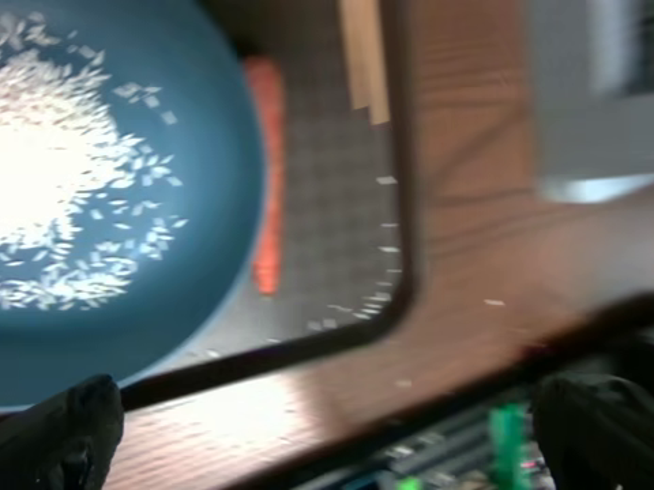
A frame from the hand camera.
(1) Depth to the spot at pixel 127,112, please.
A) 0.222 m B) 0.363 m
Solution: A
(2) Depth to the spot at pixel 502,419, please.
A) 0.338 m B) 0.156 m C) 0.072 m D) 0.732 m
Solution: A
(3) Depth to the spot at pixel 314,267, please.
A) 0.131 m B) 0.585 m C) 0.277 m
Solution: C
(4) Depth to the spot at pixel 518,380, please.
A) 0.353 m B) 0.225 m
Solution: A
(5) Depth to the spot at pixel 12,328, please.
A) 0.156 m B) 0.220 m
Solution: B
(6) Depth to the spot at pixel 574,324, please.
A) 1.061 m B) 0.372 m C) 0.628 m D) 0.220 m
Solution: B
